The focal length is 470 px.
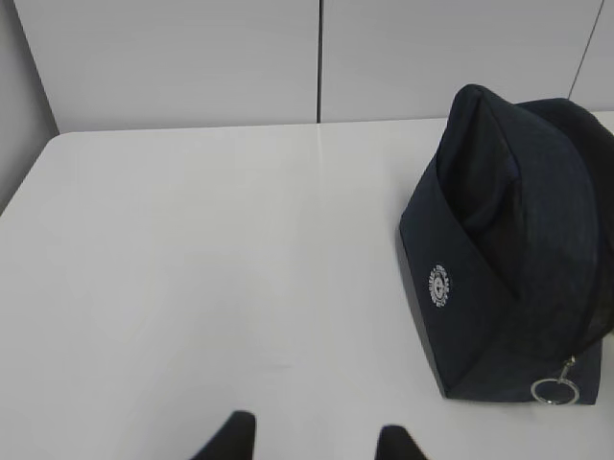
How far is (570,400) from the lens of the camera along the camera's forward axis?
338 millimetres

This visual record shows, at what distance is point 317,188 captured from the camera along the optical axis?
53.1 centimetres

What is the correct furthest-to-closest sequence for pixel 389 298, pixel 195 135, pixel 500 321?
pixel 195 135, pixel 389 298, pixel 500 321

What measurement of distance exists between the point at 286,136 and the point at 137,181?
0.192 m

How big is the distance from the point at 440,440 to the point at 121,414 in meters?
0.229

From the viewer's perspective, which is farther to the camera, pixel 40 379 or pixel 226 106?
pixel 226 106

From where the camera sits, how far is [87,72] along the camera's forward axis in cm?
57.5

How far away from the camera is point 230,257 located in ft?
1.478

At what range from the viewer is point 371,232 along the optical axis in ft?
1.580

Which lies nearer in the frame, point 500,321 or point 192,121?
point 500,321

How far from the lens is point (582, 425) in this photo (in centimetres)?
34.2

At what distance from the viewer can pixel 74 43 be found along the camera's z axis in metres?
0.550

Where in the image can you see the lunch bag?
(508,250)

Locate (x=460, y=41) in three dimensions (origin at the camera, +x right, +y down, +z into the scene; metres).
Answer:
(0.187, -0.218, 0.588)

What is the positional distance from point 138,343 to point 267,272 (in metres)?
0.124

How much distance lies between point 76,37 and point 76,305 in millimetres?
320

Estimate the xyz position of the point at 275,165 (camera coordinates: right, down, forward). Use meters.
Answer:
(-0.041, -0.062, 0.561)

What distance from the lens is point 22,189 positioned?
1.691 feet
